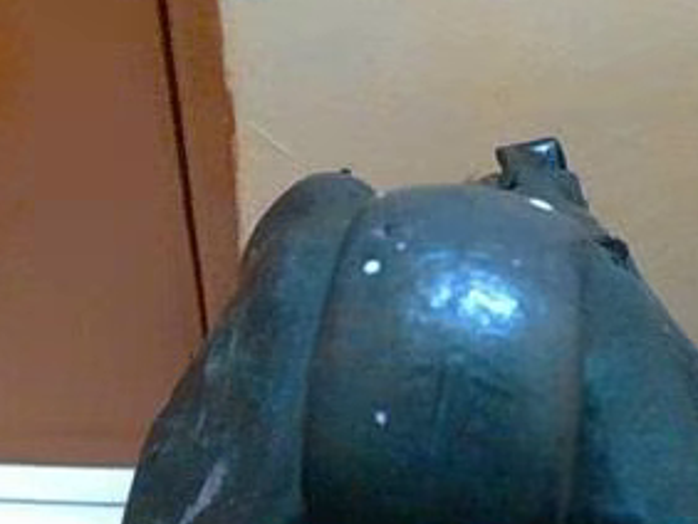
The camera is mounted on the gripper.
The distance of the surface at (159, 16) from the surface at (164, 243) is about 8.0 in.
From where the picture was taken, the surface at (241, 208) is about 29.0 in away.
In this image, the depth of the surface at (407, 58) is roughly 24.7 in.
In the real scene, the surface at (471, 201) and the surface at (407, 58) are separated by 22.5 in, point to point.
